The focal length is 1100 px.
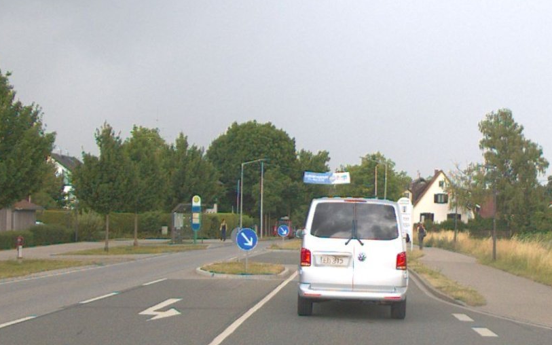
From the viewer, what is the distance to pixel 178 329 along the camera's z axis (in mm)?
15972

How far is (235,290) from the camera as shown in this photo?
2497 centimetres

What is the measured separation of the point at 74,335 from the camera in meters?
15.0

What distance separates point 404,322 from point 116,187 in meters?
42.0

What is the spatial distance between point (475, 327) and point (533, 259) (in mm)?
24257

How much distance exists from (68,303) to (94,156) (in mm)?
37775

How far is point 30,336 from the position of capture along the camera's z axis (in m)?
15.0

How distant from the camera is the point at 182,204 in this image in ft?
252

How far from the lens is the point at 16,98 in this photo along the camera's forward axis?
3956cm

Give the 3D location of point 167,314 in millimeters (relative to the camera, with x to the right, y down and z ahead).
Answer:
(-1790, 2252, 18304)

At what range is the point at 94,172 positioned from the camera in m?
58.3

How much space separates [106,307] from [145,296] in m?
2.98

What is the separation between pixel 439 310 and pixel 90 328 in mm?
7380

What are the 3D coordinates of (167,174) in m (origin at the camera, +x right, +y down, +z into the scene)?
(-6.51, 0.12, 67.26)

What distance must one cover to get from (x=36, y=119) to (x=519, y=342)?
29.0 metres

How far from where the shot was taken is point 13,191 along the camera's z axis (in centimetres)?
3929

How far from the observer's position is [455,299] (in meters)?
23.4

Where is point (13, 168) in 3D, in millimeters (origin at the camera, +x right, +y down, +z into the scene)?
(-8993, -115, 38728)
